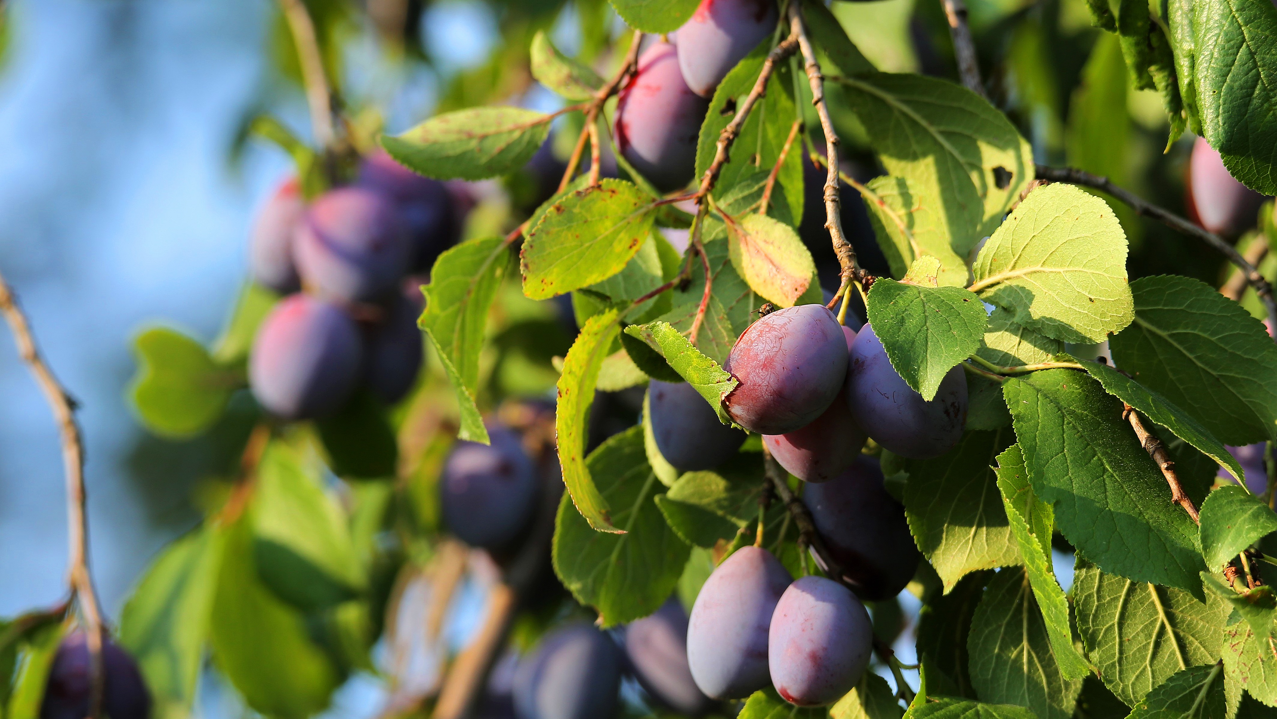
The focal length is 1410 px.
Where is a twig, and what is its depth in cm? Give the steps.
Position in the image: (1161, 461)
Edge pixels: (1124, 402), (1199, 523)
Size in pixels = √((1199 - 1124)² + (523 - 402)²) = 142 px
Real size ≈ 4.2 cm
Distance = focal length × real size / size in pixels = 1410 × 4.2 / 142 = 41.7 cm
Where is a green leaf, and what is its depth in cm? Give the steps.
Position in the image: (1038, 559)
Edge pixels: (1008, 449), (1074, 677)
Size in pixels = √((1074 - 1008)² + (677 - 449)²) = 237 px
Real size ≈ 6.7 cm
Distance = focal length × real size / size in pixels = 1410 × 6.7 / 237 = 39.9 cm
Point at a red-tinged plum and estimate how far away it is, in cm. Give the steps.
Position in the image: (821, 440)
Edge pixels: (797, 476), (854, 330)
Size in pixels = √((854 - 797)² + (476 - 330)²) = 157 px
Real size ≈ 4.7 cm
Distance = focal length × real size / size in pixels = 1410 × 4.7 / 157 = 42.2 cm
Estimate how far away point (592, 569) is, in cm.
53.4
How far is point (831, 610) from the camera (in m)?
0.43
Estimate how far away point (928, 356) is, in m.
0.38
